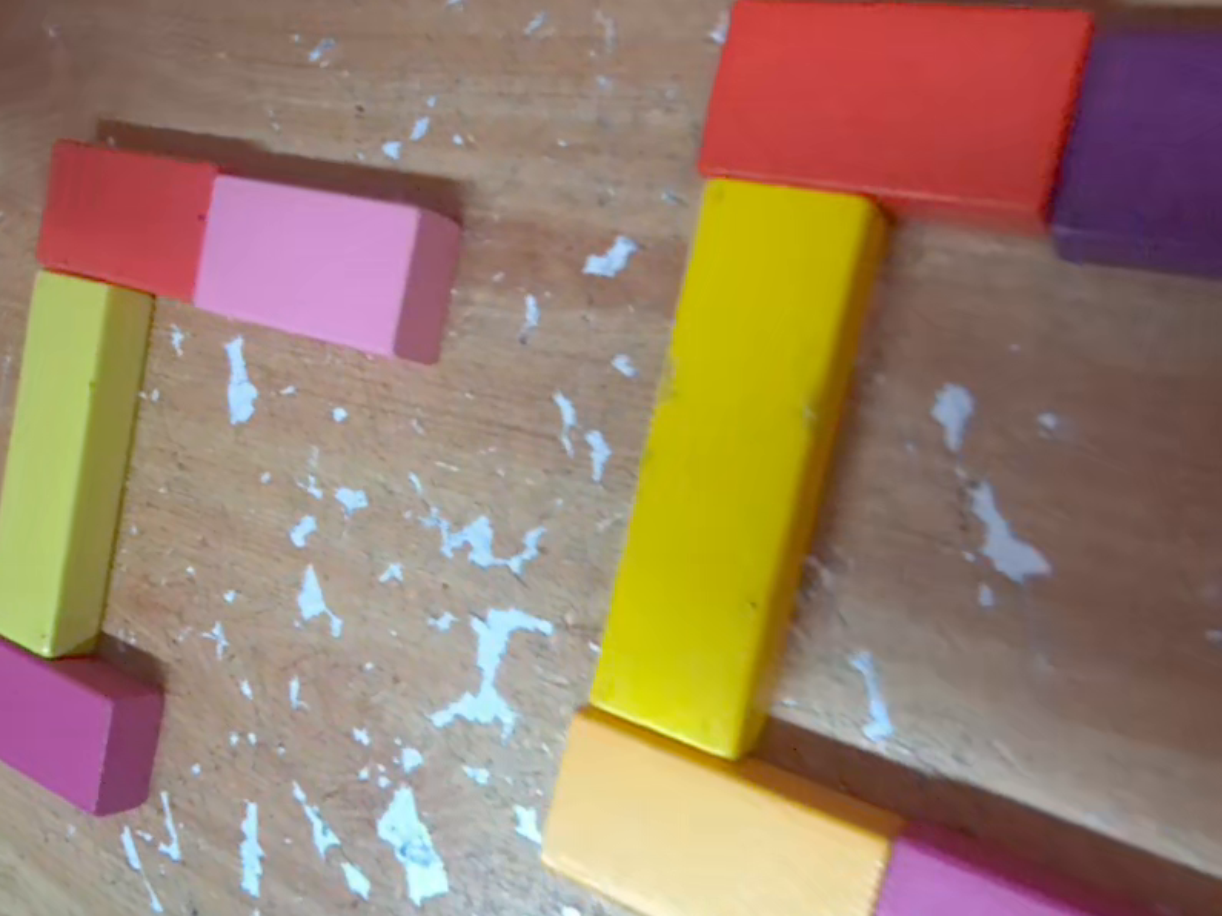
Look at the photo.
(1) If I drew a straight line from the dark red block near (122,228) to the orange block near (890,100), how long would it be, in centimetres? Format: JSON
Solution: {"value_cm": 18.3}
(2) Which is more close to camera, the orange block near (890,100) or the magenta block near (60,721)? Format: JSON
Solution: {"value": "orange block"}
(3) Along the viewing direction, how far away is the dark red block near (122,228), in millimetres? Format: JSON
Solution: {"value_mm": 249}
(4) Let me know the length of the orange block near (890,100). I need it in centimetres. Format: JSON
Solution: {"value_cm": 5.8}
